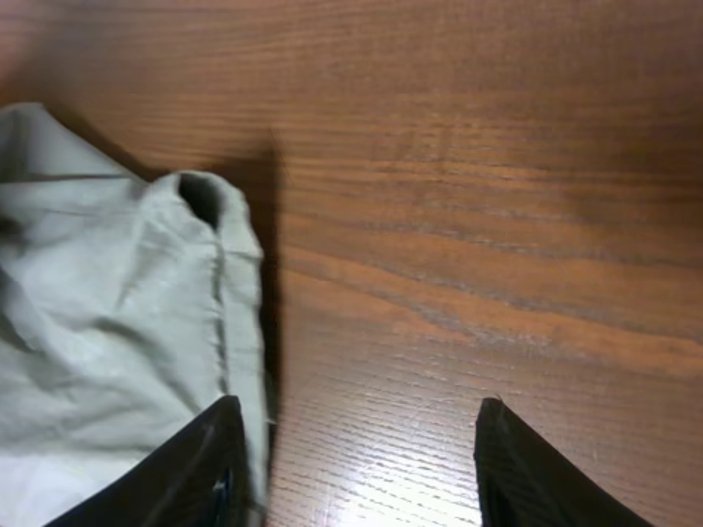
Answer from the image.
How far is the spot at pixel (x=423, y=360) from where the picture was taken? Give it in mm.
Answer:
240 millimeters
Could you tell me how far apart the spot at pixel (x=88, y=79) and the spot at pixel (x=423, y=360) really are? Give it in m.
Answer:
0.338 meters
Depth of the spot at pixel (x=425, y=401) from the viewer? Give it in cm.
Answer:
23.7 centimeters
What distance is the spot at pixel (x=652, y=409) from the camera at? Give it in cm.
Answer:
19.7 centimeters
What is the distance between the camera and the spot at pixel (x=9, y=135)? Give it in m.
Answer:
0.359 meters
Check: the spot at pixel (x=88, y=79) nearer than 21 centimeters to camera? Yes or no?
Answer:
no
